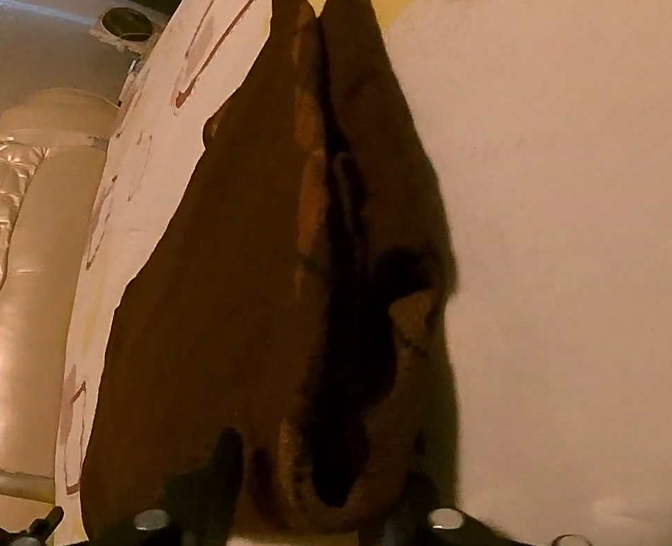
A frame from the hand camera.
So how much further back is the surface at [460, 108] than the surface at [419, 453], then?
2.5 cm

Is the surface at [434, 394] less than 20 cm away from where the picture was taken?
yes

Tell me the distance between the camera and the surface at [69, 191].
125.5 cm

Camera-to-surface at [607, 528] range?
6.8 cm

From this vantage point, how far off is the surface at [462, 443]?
10.5 cm

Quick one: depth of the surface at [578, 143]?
10.1 cm

